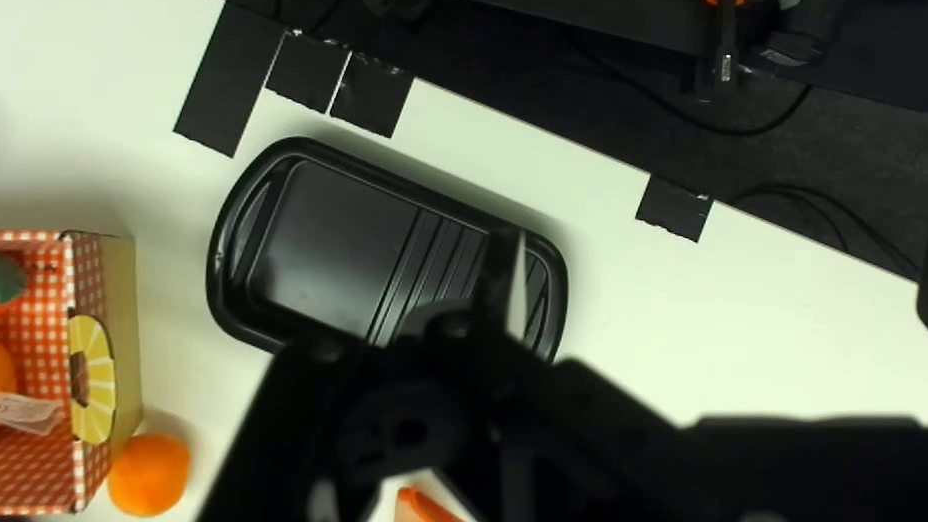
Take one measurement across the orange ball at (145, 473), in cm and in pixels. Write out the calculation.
Physical size: about 5.0 cm
Opposite edges: (114, 463), (184, 486)
Size in pixels = sqrt((184 - 114)^2 + (486 - 463)^2) = 74 px
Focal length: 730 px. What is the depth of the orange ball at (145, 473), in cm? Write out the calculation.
Depth = focal length * physical size / size in pixels = 730 * 5.0 / 74 = 49.3 cm
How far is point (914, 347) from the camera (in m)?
0.535
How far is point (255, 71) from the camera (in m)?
0.546
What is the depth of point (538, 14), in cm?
56.4
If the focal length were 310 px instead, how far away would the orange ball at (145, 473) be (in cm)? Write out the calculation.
Depth = focal length * physical size / size in pixels = 310 * 5.0 / 74 = 20.9 cm
